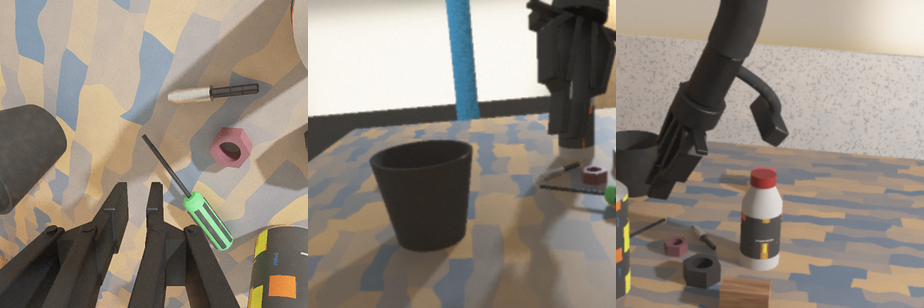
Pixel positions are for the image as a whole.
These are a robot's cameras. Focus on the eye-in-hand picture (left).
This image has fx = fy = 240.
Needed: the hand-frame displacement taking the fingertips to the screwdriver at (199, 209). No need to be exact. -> Right 44 mm, down 32 mm, forward 45 mm
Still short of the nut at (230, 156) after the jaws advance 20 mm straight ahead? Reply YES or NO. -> YES
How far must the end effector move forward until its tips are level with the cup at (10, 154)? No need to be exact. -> 42 mm
